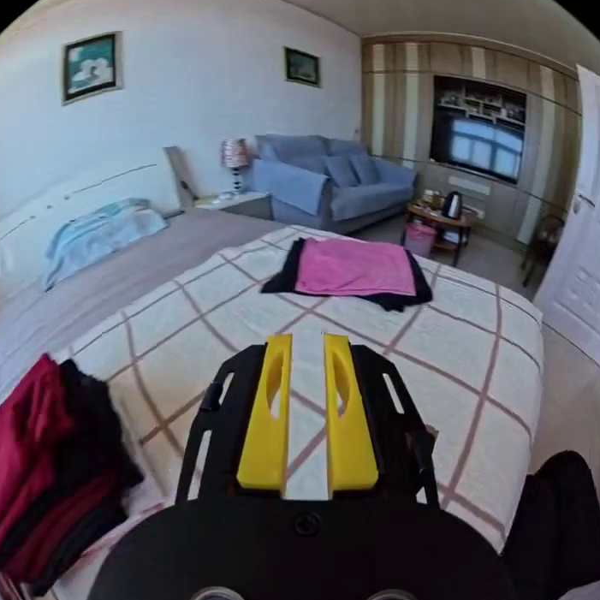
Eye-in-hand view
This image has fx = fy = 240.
Ranking the surface at (342, 439) and the surface at (387, 238) by depth, the farther comes out as the surface at (387, 238).
Checking the surface at (490, 256) against the surface at (124, 472), the farther from the camera turns out to be the surface at (490, 256).
The distance between the lens and the surface at (476, 381) is 0.322 metres.
